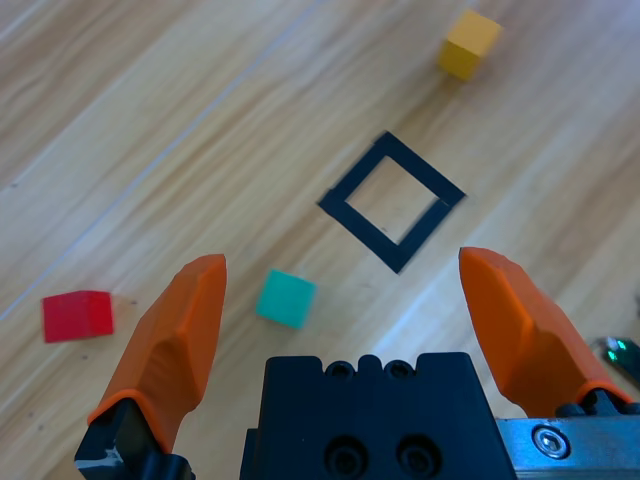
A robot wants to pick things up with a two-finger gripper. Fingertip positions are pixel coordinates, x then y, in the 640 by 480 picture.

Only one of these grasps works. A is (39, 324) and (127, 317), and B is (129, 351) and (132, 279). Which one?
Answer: A

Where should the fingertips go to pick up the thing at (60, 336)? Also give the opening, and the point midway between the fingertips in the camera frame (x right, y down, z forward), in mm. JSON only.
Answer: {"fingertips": [[84, 357], [85, 278]], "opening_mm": 74, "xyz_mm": [-219, 70, 366]}

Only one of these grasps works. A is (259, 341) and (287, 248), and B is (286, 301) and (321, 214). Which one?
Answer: A

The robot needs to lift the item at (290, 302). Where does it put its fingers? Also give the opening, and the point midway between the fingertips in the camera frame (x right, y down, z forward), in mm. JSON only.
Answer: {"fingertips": [[258, 287], [322, 312]], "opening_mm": 62, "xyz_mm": [-26, 51, 354]}

